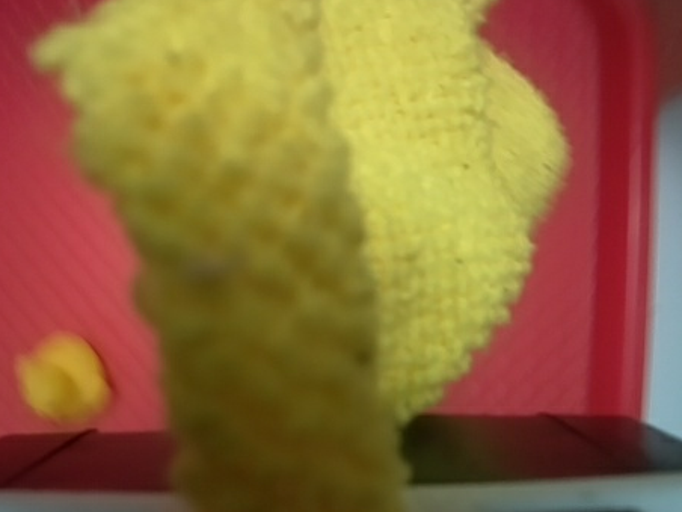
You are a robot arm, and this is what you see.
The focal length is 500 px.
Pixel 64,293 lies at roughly 20.9 centimetres from the camera.
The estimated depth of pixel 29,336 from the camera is 20.6 centimetres.
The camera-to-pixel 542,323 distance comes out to 22.4 centimetres.
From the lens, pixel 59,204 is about 21.1 centimetres away.
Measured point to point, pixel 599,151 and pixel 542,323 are 8.2 centimetres apart.
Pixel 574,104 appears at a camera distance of 23.1 centimetres.
